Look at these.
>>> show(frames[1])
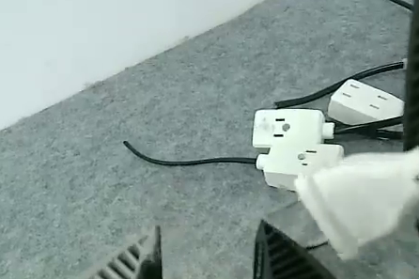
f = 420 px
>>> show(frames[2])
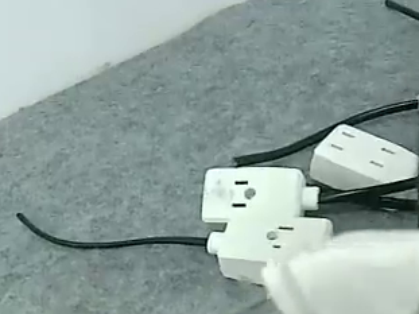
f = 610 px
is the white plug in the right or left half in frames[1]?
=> right
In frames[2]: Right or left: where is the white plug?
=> right
